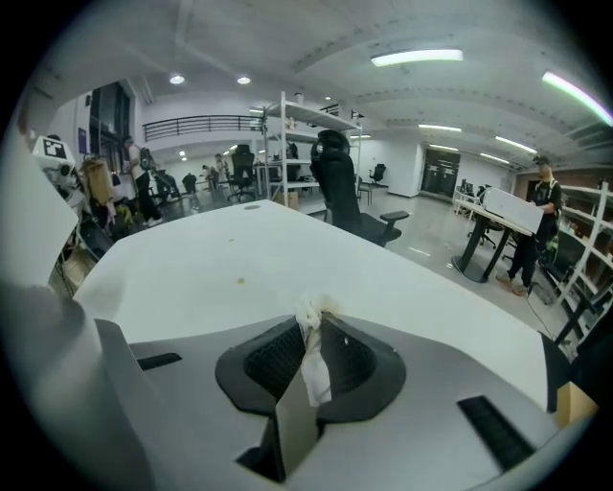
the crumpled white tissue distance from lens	10 cm
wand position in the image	not found
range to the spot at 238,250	23 cm
